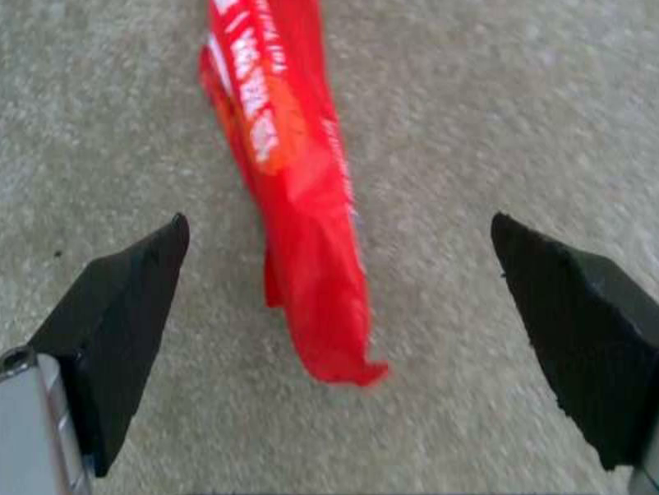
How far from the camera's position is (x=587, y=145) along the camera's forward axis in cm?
21.3

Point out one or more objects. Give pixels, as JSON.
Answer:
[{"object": "wrapper", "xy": [284, 154]}]

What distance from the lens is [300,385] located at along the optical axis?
20.3 centimetres

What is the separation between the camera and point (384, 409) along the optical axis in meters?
0.20

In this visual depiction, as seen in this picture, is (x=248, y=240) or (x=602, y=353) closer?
(x=602, y=353)

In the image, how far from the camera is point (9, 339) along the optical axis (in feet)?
0.66

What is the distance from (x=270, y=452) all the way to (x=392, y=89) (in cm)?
15.6

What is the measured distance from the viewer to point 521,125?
21.3 cm

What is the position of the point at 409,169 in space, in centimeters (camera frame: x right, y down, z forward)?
(4.2, -3.1, 21.1)

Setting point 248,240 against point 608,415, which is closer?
point 608,415

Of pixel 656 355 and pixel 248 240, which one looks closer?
pixel 656 355

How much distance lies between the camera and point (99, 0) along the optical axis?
0.21 metres

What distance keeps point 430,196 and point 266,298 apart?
0.309 ft

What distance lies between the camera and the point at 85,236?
0.678 ft

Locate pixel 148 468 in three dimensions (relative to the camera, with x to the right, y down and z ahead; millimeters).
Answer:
(-93, 85, 199)

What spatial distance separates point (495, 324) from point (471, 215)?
4.3 centimetres

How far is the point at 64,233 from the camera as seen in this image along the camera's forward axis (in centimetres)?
20.6

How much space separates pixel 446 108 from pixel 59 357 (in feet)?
0.64
